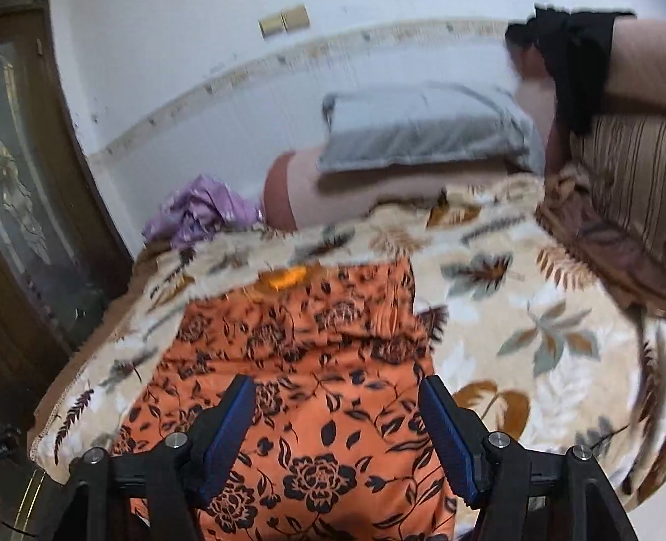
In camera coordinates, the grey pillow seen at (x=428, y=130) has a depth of 68.4 centimetres.
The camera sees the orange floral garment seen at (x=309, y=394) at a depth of 35.7 centimetres.
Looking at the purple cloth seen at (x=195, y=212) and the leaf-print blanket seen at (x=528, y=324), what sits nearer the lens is the leaf-print blanket.
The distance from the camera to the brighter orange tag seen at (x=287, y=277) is 64.4 centimetres.
